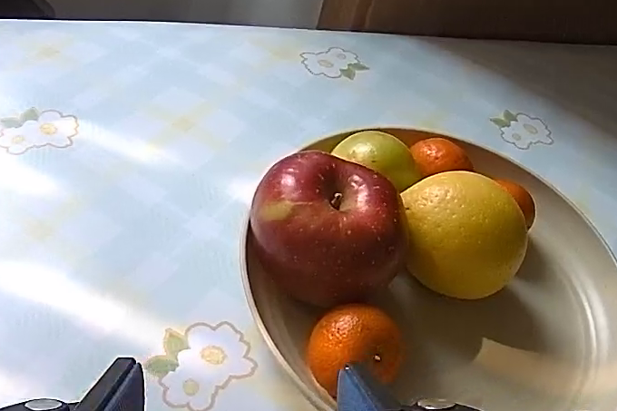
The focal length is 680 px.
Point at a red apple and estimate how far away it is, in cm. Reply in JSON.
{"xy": [328, 224], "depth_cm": 26.2}
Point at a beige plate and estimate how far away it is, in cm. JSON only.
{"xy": [549, 347], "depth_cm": 30.2}
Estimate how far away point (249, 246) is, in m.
0.292
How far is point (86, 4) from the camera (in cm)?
110.6
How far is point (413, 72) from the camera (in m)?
0.464
